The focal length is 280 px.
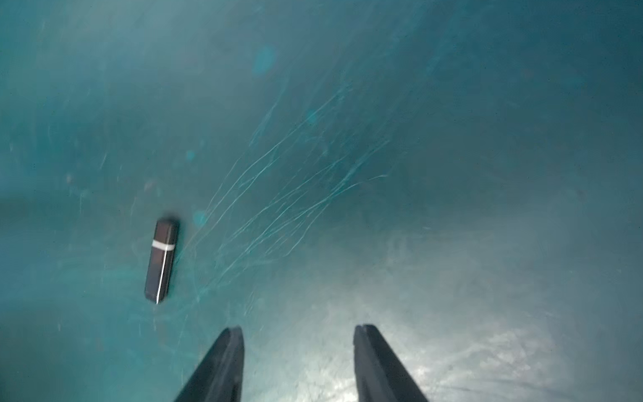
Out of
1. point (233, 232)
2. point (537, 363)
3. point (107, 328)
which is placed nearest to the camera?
point (537, 363)

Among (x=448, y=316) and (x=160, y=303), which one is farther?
(x=160, y=303)

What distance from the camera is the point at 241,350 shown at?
87 mm

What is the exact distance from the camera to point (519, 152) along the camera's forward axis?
0.16m

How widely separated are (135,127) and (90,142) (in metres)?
0.05

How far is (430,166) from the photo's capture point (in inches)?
6.76

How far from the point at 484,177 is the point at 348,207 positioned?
7.6 cm

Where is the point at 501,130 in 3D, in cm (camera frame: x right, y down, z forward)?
(9.7, -3.6, 16.4)

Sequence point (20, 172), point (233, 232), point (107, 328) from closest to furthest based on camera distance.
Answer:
point (233, 232), point (107, 328), point (20, 172)

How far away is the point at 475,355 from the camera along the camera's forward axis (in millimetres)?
166

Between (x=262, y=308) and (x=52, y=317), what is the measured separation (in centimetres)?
21.4

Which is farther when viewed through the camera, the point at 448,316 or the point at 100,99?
the point at 100,99

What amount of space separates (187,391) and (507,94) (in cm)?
19.1

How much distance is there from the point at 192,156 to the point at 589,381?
0.854 feet

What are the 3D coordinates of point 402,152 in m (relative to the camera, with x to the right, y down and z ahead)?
(0.048, -0.028, 0.175)

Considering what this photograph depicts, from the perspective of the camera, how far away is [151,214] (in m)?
0.22

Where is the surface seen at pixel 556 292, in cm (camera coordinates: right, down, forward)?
(11.7, 4.3, 15.9)

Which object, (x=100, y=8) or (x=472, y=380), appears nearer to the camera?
(x=472, y=380)

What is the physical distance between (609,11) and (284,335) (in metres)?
0.24

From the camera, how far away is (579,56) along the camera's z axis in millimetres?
157

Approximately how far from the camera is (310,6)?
189 mm

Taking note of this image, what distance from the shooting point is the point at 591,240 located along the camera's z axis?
0.16 m

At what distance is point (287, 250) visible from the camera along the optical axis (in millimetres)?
190
